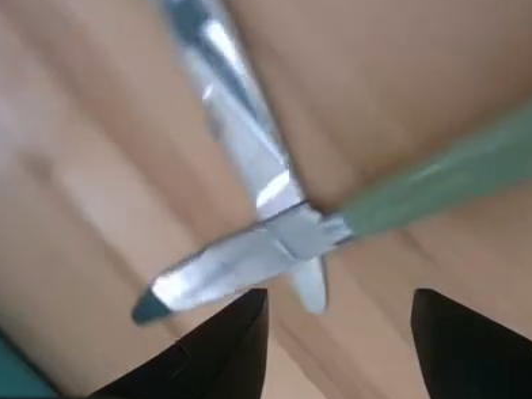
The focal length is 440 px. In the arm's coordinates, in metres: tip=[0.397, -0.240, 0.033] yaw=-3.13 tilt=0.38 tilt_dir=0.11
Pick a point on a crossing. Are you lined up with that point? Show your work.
Crossing: pixel (293, 238)
Spot straight below the gripper: (378, 257)
Error right in the picture ≈ -0.030 m
Error up in the picture ≈ 0.002 m
Picture right, in the arm's axes = (cos(yaw), sin(yaw)) = (cos(-3.13), sin(-3.13)) = (-1.000, -0.012)
Picture up, in the arm's axes = (-sin(yaw), cos(yaw)) = (0.012, -1.000)
Move = error right * picture right + error up * picture up = -0.030 * (-1.000, -0.012) + 0.002 * (0.012, -1.000) = (0.030, -0.002) m
Target = tip + move = (0.397, -0.240) + (0.030, -0.002) = (0.427, -0.242) m
Length of the move = sqrt(0.030^2 + (-0.002)^2) = 0.030 m
Lined up (within 0.02 m)? 0.030 >= 0.02, so no
